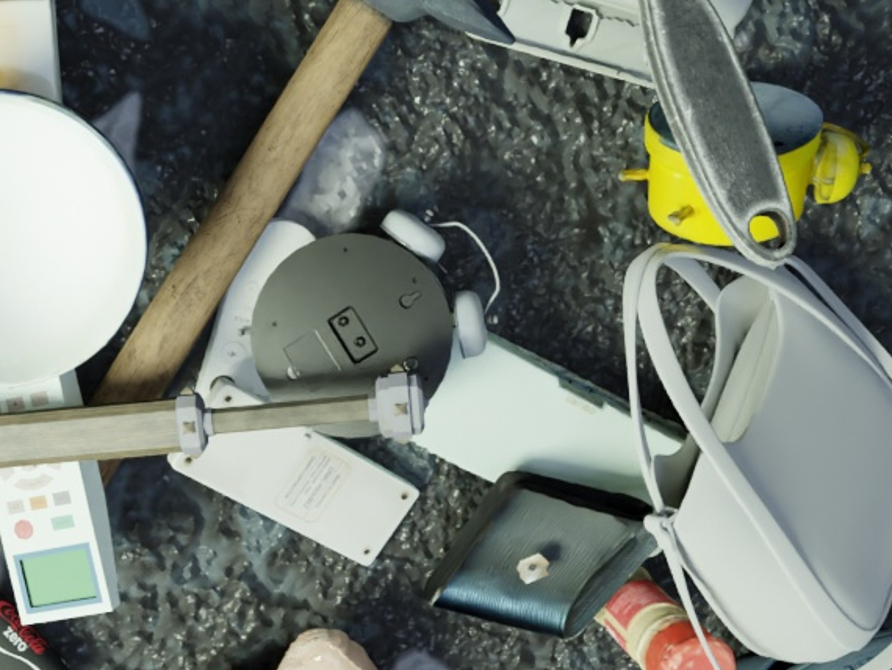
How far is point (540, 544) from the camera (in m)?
0.748
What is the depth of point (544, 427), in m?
0.720
